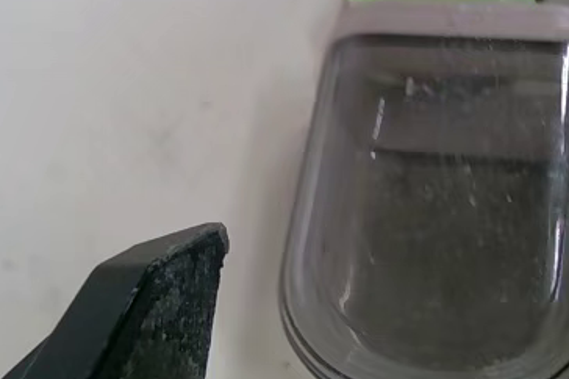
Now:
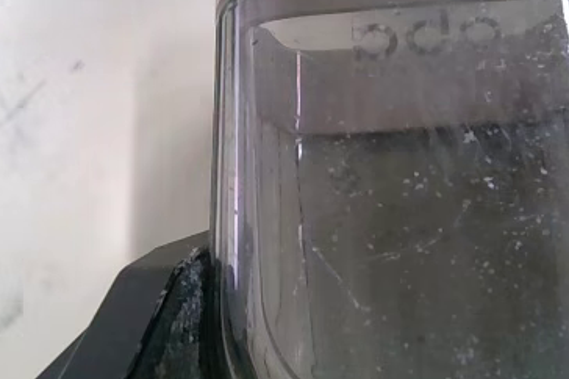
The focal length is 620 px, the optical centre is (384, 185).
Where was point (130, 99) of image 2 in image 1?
[252, 119]
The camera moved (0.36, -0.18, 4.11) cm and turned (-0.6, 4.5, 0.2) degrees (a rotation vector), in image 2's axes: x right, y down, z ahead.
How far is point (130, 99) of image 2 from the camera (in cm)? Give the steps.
Match in image 1: (252, 119)
Lens distortion: small
Without the rotation = (252, 119) rotated by (0.6, -4.5, -0.2) degrees = (200, 112)
Shift in x = 200 - 130 = 70 px
Pixels from centre = 200 - 384 = -184 px
Depth = (focal length * move right - pixels from centre * move ahead) / shift = (620 * 0.36 - (-184) * 4.11) / 70 = (223.2 - (-756.24)) / 70 = 979.44 / 70 = 14.0 cm
